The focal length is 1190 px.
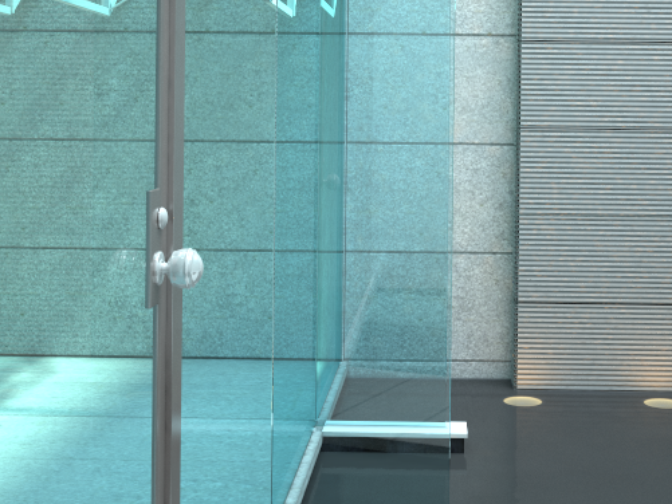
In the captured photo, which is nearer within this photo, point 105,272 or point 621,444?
point 105,272

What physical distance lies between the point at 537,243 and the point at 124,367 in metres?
2.99

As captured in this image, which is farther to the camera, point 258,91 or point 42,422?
point 258,91

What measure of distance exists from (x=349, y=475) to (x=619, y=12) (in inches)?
87.5

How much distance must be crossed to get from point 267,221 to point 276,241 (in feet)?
0.36

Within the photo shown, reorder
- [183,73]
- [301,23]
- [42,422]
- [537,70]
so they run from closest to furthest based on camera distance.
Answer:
1. [42,422]
2. [183,73]
3. [301,23]
4. [537,70]

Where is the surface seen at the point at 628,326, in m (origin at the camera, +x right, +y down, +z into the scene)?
(1.04, 0.26, 4.21)

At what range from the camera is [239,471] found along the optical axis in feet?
7.15

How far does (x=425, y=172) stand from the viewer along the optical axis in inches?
98.6

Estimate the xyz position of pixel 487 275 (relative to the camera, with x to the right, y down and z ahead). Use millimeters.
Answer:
(562, 87, 4412)

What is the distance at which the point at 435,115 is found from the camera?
249 centimetres

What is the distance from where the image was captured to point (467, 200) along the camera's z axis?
14.4 feet

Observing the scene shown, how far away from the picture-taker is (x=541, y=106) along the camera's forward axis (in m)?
4.16

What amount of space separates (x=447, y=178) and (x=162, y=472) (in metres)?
1.12

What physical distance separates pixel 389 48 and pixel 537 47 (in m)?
1.78

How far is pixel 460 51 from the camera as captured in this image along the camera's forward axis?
4331mm

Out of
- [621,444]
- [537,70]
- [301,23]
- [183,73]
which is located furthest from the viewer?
[537,70]

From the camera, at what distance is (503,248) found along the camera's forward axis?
14.4 ft

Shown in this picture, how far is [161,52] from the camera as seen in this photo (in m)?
1.48

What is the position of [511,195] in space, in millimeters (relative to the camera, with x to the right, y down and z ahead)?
(650, -210, 4373)

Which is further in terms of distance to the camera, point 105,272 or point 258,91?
point 258,91

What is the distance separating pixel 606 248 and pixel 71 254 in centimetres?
325

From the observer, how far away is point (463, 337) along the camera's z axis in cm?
444
